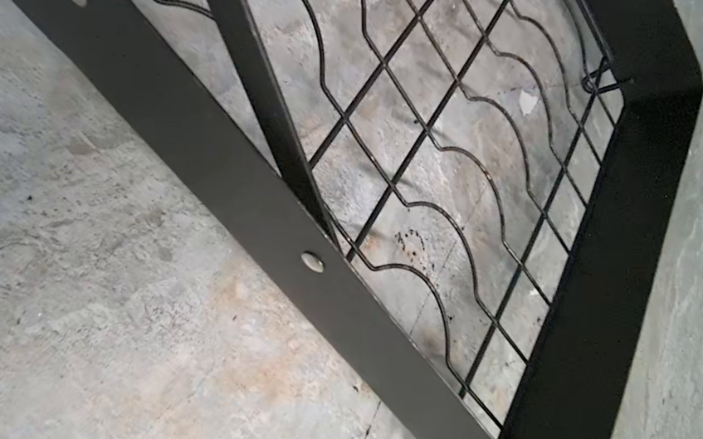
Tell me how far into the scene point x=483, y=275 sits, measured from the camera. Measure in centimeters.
31.0 centimeters
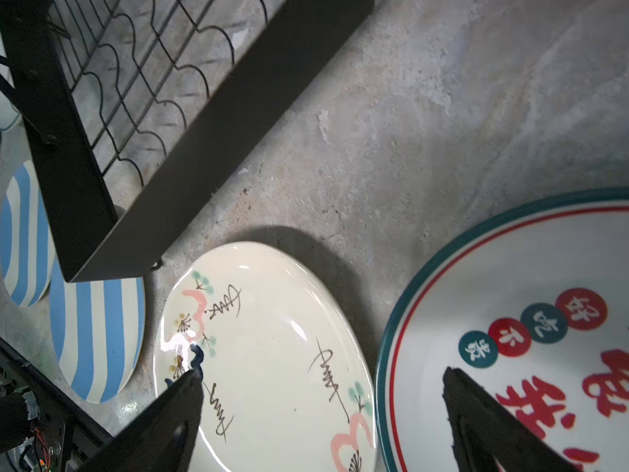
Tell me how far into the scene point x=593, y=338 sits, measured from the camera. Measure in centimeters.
12.3 centimeters
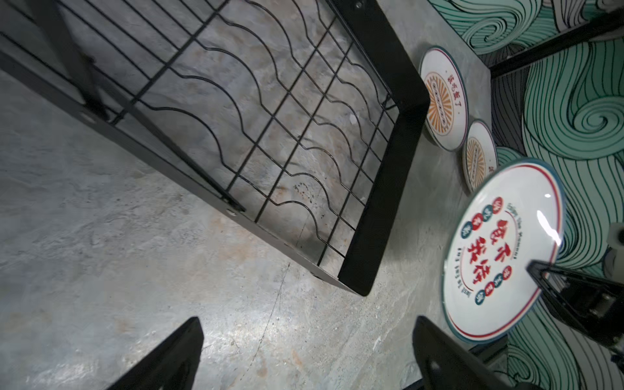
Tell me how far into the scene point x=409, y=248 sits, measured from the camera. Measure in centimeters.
38.8 centimeters
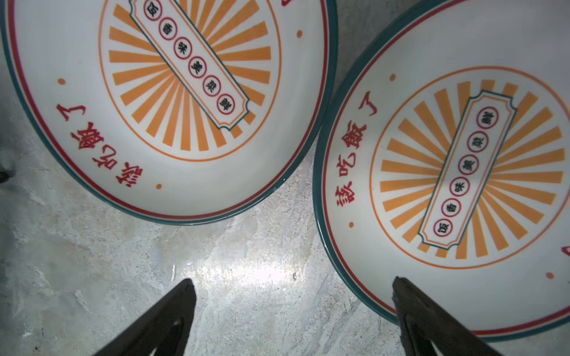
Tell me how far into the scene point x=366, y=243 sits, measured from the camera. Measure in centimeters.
14.0 centimeters
